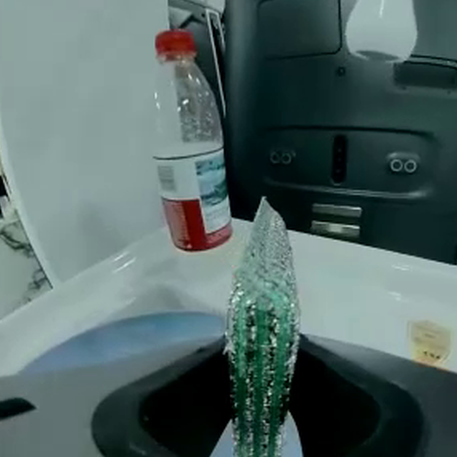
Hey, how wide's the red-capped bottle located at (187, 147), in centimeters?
5.6 cm
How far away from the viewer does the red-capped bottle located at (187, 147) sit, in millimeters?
186 mm
